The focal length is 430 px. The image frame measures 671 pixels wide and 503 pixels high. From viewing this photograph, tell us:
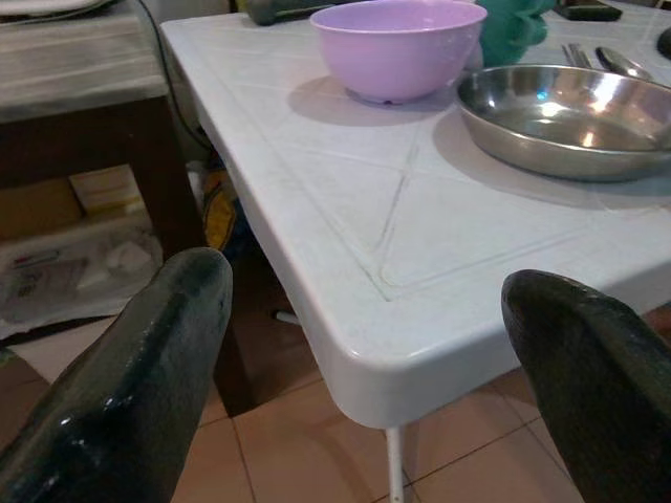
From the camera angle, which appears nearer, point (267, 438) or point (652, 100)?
point (652, 100)

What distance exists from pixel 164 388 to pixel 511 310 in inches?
2.90

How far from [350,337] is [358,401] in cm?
2.9

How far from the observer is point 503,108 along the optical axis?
32.6 cm

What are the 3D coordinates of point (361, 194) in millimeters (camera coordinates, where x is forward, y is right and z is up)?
(264, 14, 35)

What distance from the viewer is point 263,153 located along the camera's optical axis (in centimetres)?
30.3

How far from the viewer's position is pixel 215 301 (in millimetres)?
90

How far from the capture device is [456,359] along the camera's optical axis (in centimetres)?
17.5

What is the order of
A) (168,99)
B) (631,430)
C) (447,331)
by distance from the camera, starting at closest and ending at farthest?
1. (631,430)
2. (447,331)
3. (168,99)

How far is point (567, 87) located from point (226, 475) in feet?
2.766

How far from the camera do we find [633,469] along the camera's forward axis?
0.062 meters

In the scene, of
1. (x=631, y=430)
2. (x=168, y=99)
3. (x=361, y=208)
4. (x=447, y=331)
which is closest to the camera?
(x=631, y=430)

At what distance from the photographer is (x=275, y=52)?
0.501 m

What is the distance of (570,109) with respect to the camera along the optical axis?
31.5 cm

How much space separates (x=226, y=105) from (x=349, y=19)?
0.440ft

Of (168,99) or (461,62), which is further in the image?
(168,99)

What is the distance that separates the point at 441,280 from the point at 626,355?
0.137 meters

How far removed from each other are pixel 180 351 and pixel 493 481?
2.968 ft

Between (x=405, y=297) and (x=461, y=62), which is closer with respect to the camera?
(x=405, y=297)

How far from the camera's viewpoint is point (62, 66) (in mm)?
470

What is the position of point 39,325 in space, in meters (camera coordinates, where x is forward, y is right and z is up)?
(0.786, -0.556, -0.140)

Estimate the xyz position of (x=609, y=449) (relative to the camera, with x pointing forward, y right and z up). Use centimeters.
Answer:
(6.6, 4.2, -3.1)

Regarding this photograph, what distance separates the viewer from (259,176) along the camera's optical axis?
0.283m
